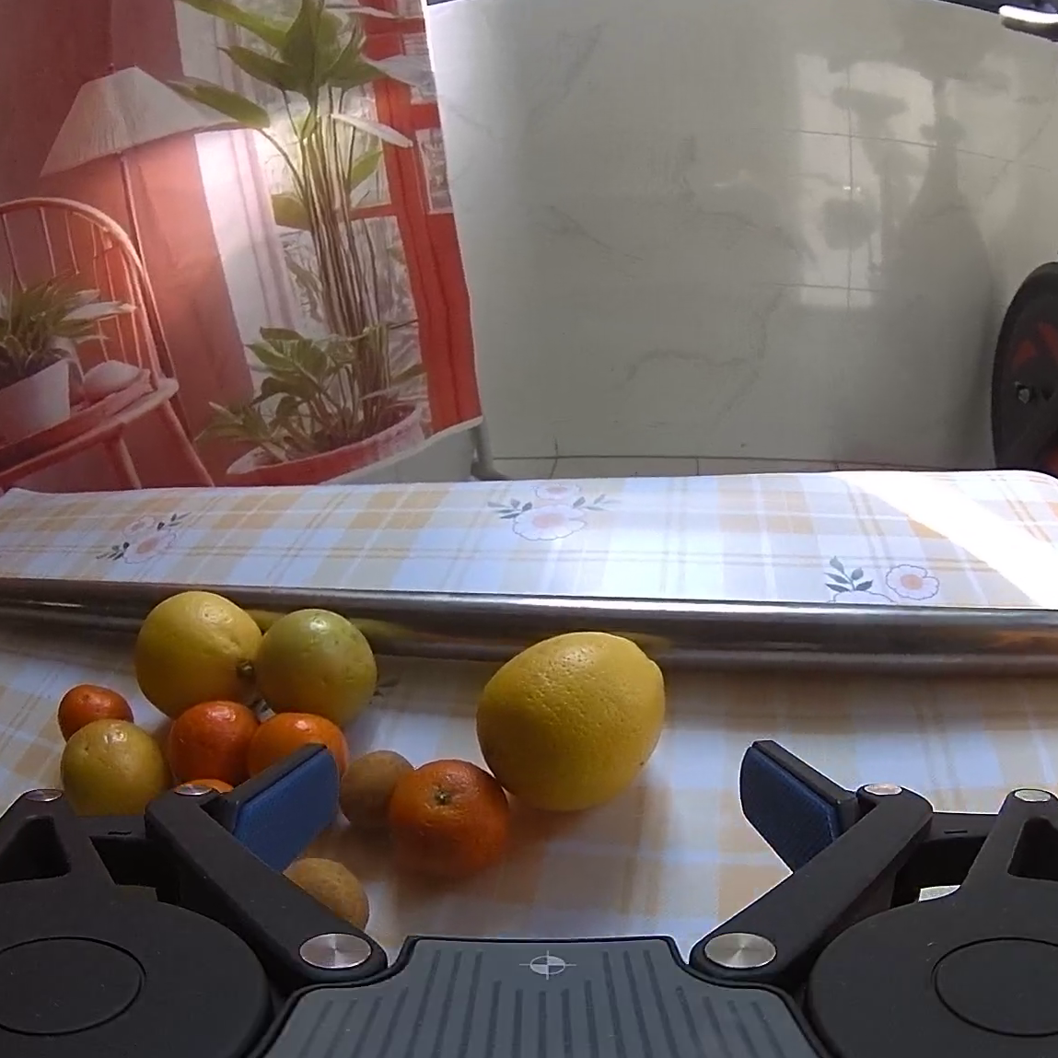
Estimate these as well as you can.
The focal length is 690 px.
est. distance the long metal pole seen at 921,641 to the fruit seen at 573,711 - 13.7 cm
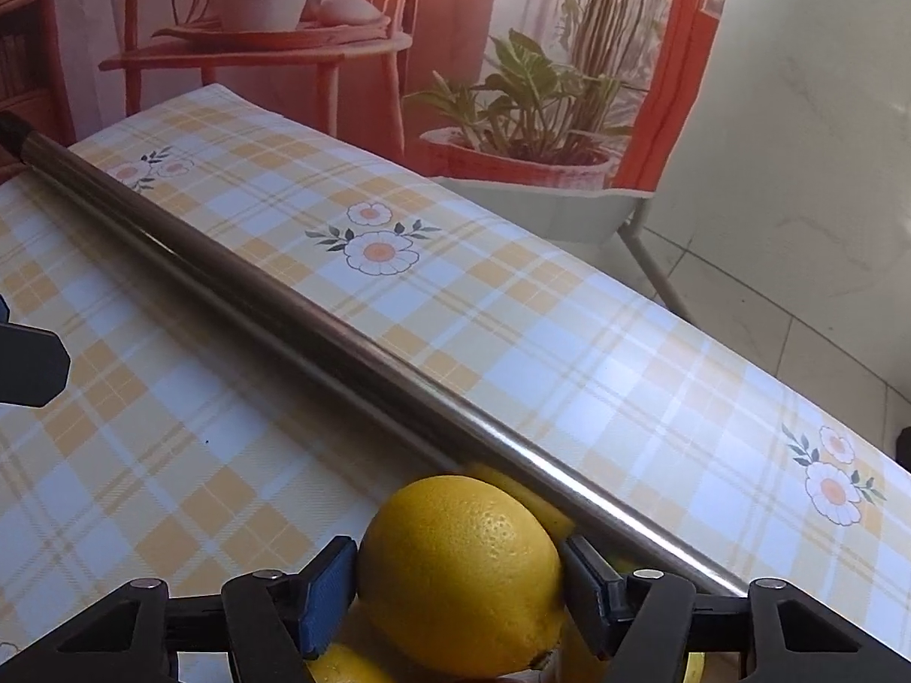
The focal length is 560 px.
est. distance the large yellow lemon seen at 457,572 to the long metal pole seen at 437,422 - 8.8 cm
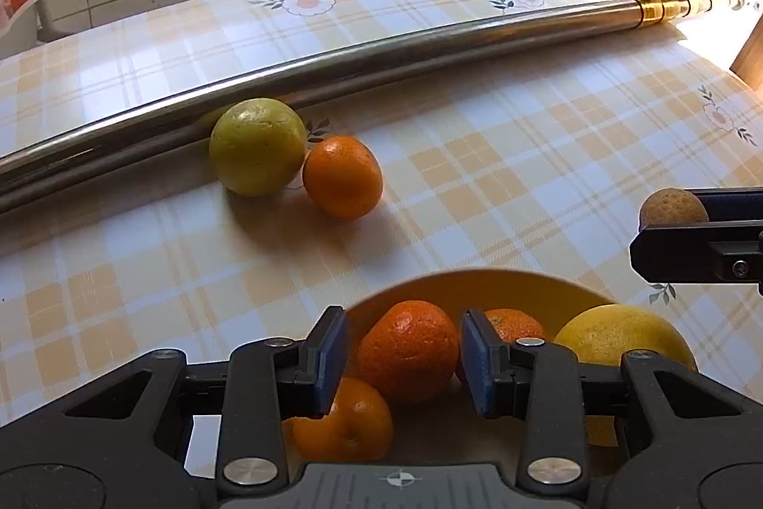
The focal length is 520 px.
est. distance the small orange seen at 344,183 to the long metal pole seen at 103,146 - 12.3 cm
